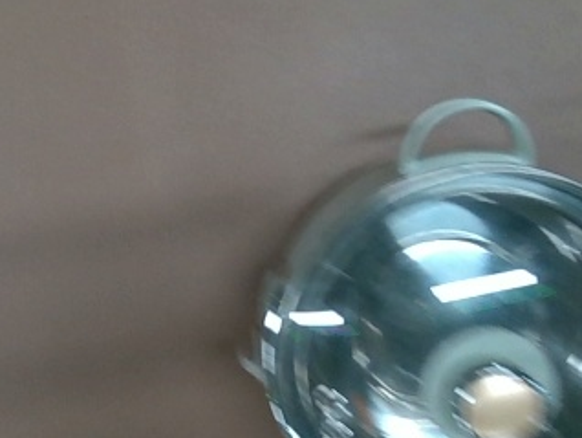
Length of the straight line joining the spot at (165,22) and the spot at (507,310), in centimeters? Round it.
Around 31 cm.
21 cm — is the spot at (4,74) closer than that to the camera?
No.
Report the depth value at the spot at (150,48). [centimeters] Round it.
Around 52 cm.
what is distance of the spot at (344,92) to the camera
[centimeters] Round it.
Around 52 cm.
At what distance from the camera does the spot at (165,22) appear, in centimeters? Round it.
Around 52 cm.
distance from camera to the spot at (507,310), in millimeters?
Around 487 mm.
